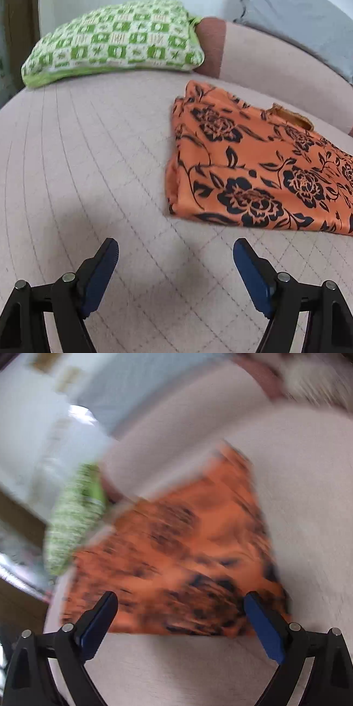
What's the as-the-crow-flies distance from the green pillow seen at (113, 43) to the folded orange floral cloth seen at (270, 167)?

439 millimeters or so.

Now find how far the quilted pink cushion seen at (72, 167) is from the spot at (202, 220).

I get 171 millimeters.

Which is the more distant of the green pillow seen at (113, 43) and the spot at (245, 261)?

The green pillow seen at (113, 43) is more distant.

